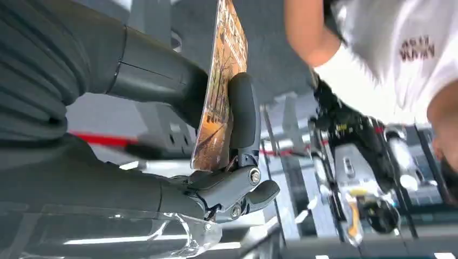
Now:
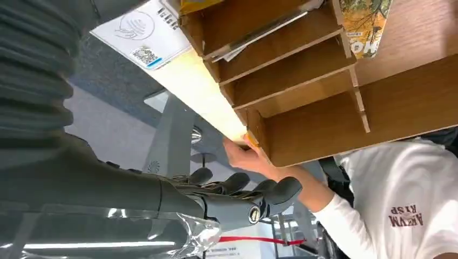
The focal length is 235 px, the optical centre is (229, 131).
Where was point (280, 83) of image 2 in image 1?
out of view
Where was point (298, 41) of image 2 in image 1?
out of view
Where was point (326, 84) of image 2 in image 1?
out of view
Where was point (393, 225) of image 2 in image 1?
[404, 60]
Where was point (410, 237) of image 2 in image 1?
[420, 70]
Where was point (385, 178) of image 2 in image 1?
[395, 14]
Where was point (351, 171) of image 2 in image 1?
[353, 23]
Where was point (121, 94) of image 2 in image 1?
out of view
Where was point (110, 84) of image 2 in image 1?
out of view
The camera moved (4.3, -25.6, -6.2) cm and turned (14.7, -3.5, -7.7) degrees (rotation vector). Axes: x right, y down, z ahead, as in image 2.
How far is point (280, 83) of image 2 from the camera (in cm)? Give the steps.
Match in image 1: out of view, so can't triangulate
Depth ≈ 19.6 cm
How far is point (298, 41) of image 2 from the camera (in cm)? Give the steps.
Match in image 1: out of view, so can't triangulate
Depth ≈ 17.2 cm
